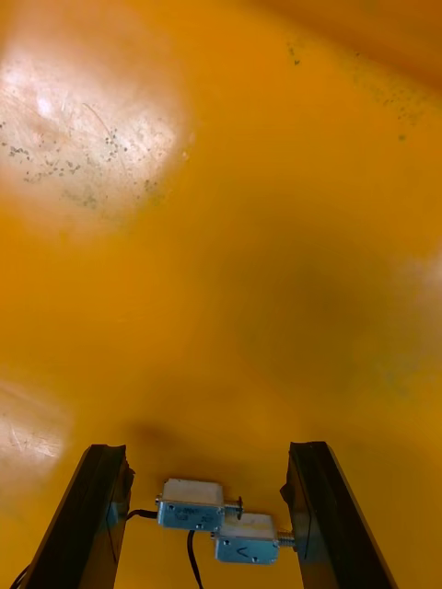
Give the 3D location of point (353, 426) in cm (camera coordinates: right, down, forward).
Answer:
(4.8, 4.8, 12.3)

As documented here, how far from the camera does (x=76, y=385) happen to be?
0.117m

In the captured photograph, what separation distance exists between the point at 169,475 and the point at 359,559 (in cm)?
7.3

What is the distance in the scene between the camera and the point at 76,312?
0.113 m

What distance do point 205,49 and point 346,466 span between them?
14.1 cm

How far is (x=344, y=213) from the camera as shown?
0.360 ft

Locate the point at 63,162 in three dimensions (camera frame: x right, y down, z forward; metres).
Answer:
(-0.044, -0.036, 0.105)

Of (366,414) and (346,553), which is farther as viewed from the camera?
(366,414)

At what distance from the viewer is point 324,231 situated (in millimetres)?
111

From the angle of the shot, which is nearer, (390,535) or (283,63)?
(283,63)

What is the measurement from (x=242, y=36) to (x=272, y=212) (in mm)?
50

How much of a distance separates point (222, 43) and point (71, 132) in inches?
1.95

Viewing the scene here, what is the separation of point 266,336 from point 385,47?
90 millimetres

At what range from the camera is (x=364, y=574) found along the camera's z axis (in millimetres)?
64

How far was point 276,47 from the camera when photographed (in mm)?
101

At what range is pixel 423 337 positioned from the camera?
0.386 feet

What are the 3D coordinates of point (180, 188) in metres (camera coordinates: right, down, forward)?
(-0.010, -0.029, 0.107)

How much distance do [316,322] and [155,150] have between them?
7.2 centimetres

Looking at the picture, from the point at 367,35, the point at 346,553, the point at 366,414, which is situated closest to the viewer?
the point at 346,553

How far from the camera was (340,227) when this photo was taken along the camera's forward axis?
111 millimetres

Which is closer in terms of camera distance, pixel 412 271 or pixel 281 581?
pixel 412 271

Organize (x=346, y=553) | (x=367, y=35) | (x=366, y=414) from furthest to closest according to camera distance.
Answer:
(x=366, y=414)
(x=367, y=35)
(x=346, y=553)

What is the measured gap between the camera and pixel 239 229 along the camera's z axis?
11.0 centimetres
